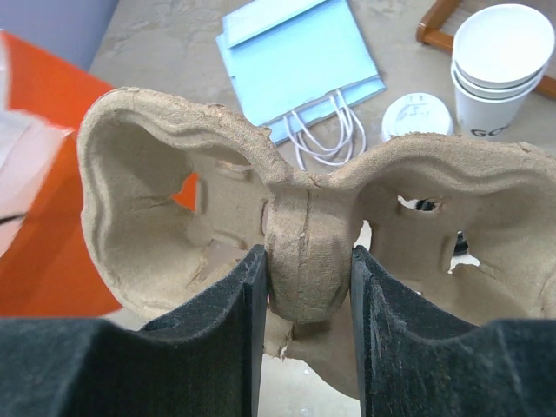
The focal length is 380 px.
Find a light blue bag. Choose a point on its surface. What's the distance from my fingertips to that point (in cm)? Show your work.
Where the fingertips would meet: pixel (309, 253), depth ≈ 15.0 cm
Light blue bag: pixel (300, 65), depth ≈ 57.6 cm
Forward = object depth - fingertip depth = 57.6 - 15.0 = 42.6 cm
Right of the fingertips ≈ -1.9 cm
Down from the fingertips ≈ -24.3 cm
Distance = sqrt(forward^2 + right^2 + down^2) = sqrt(42.6^2 + (-1.9)^2 + (-24.3)^2) = 49.1 cm
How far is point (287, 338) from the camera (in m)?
0.15
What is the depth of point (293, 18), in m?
0.61
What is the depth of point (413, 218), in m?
0.17
